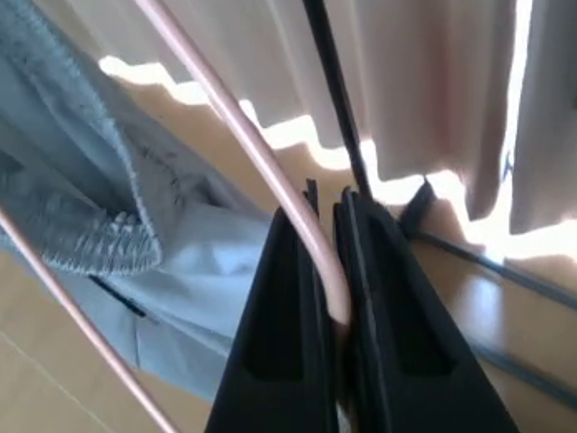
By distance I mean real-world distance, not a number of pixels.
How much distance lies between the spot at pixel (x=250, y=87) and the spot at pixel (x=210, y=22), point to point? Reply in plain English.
Somewhere around 186 mm.
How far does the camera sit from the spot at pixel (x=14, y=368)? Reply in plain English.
About 1344 mm.
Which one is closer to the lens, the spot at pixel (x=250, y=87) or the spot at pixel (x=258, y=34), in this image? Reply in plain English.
The spot at pixel (x=258, y=34) is closer to the camera.
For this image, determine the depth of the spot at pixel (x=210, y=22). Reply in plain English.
Close to 922 mm.
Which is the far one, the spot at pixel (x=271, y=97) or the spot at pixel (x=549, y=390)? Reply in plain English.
Looks like the spot at pixel (x=271, y=97).
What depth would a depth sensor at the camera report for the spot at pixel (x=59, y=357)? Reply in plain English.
Approximately 1319 mm.
